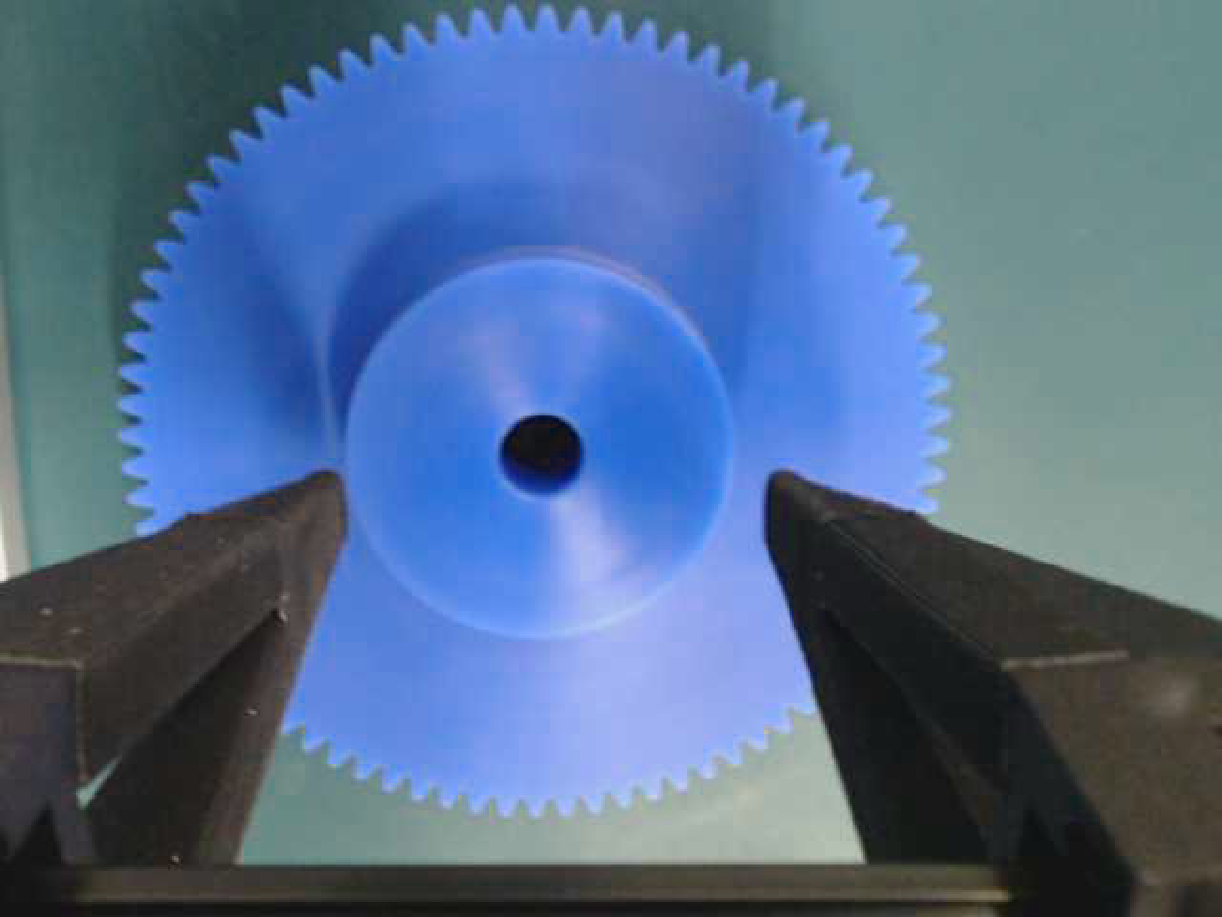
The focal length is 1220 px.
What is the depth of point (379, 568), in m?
0.17
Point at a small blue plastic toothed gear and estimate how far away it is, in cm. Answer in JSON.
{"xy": [537, 277], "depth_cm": 16.2}
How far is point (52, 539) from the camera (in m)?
0.19
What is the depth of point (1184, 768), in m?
0.08
